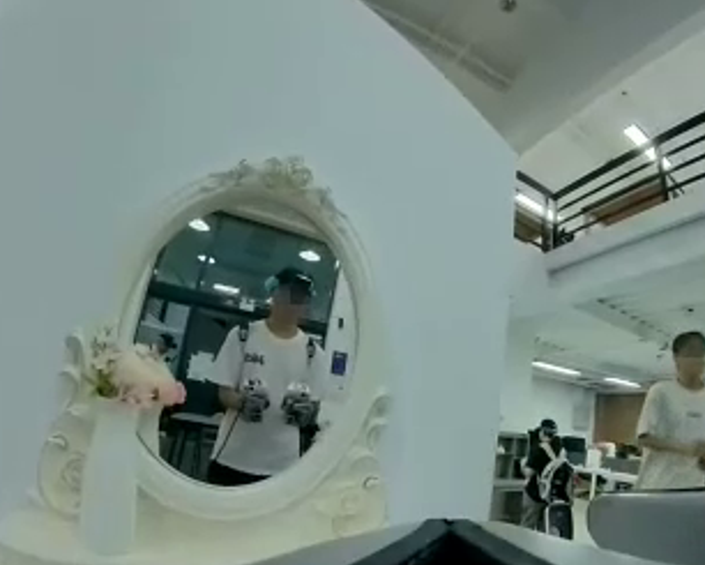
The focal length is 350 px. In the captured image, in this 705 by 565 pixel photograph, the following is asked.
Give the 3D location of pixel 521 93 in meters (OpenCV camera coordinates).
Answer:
(2.143, -2.694, 4.228)

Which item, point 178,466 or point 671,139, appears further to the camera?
point 671,139

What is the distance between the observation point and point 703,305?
2510mm

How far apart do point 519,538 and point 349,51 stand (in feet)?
3.796

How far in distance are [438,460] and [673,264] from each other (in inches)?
95.47

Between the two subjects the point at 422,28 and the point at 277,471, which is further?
the point at 422,28

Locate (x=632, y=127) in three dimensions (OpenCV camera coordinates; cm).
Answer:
(350.6, -226.5, 358.7)

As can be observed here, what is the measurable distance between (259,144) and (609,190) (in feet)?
11.694

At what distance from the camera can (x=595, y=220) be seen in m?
2.885

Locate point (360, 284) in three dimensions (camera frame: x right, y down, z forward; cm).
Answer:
(1.6, 0.4, 74.3)

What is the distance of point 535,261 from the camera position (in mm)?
3186

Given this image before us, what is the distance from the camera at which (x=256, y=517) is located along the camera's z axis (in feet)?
1.818

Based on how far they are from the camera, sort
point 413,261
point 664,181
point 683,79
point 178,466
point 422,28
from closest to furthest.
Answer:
point 178,466 → point 413,261 → point 664,181 → point 683,79 → point 422,28

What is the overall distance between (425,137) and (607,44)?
12.957 ft

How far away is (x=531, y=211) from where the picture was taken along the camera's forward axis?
3410 mm

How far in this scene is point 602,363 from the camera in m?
4.204

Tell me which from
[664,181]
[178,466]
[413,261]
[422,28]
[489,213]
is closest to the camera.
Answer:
[178,466]

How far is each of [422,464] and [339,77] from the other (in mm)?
997

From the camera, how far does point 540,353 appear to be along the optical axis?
4.351 m

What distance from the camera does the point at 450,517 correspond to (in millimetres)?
669

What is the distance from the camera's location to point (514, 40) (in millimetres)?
3857

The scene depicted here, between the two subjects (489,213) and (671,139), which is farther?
(671,139)

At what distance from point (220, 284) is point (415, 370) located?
17.74 inches
